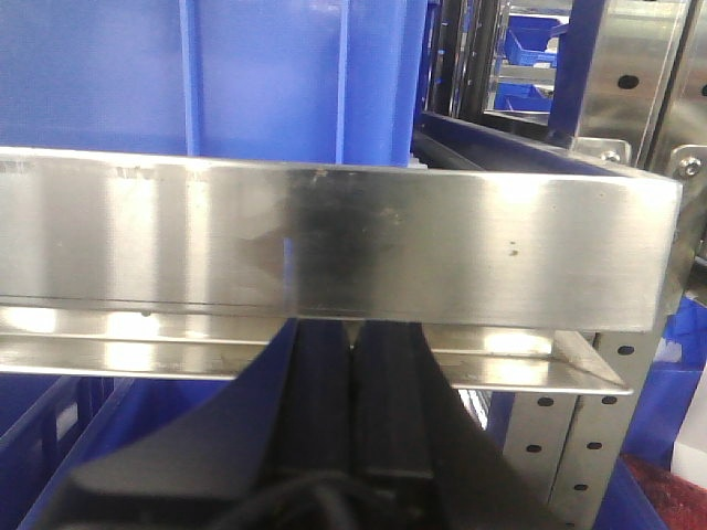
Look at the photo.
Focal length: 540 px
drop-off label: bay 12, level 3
what is distance between point (x=294, y=20) and the steel shelf rail at (x=333, y=236)
Tell me briefly.
I get 93mm.

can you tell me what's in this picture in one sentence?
a close-up of a shiny metal rack with a blue plastic container on it, more blue bins in the background, and a dark gripper poking in from the bottom.

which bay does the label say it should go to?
bay 12

Which sits further from the lens, point (x=255, y=414) or point (x=135, y=190)? Tell me briefly.
Point (x=135, y=190) is the more distant one.

delta depth point (x=615, y=351) vs the steel shelf rail at (x=333, y=236)? Tell me briefly.
Point (x=615, y=351) is farther by 181mm.

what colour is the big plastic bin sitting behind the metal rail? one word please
blue

Give me the range from the camera to point (x=306, y=298). Tell me briefly.
I'd say 232mm.

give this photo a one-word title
shelving

